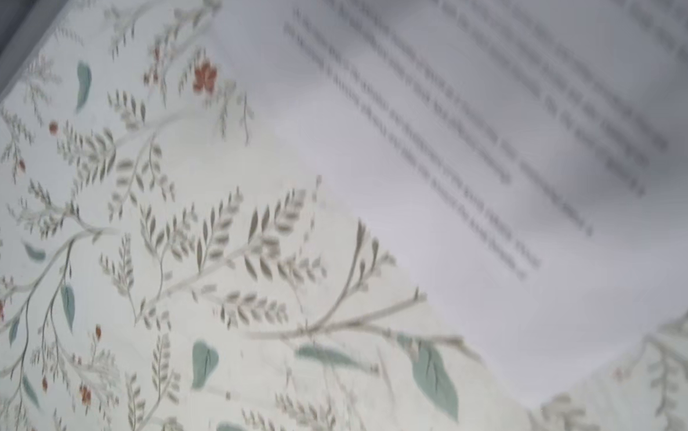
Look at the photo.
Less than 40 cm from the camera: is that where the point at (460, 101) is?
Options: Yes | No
Yes
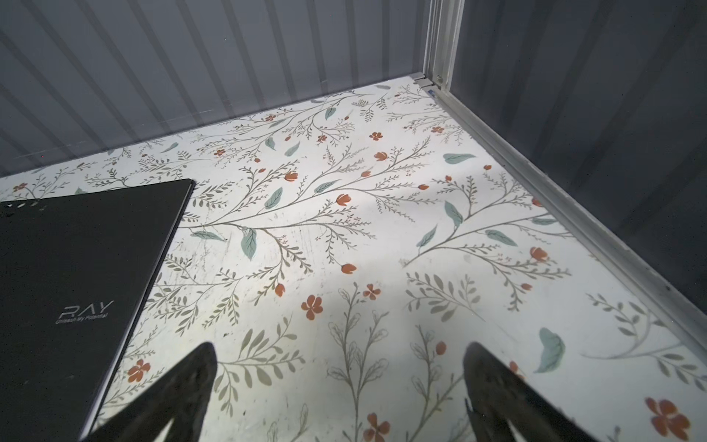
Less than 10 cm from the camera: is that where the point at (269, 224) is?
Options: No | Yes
No
